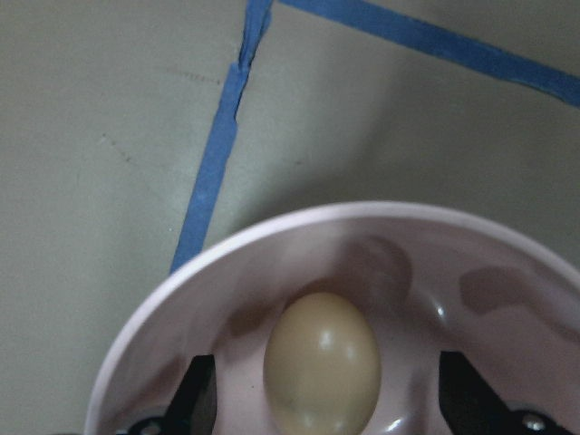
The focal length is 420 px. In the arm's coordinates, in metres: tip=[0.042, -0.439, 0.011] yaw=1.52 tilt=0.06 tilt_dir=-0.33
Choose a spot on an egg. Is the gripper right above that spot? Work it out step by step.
Egg: pixel (323, 364)
Where the gripper would land: (325, 369)
Offset right in the image ≈ -0.002 m
Offset up in the image ≈ 0.012 m
Image right, in the arm's axes = (cos(yaw), sin(yaw)) = (cos(1.52), sin(1.52)) = (0.051, 0.999)
Image up, in the arm's axes = (-sin(yaw), cos(yaw)) = (-0.999, 0.051)
Move = offset right × image right + offset up × image up = -0.002 × (0.051, 0.999) + 0.012 × (-0.999, 0.051) = (-0.012, -0.001) m
Target = tip + move = (0.042, -0.439) + (-0.012, -0.001) = (0.030, -0.440) m
Length of the move = √((-0.012)² + (-0.001)²) = 0.012 m
Lined up (within 0.02 m)? 0.012 < 0.02, so yes
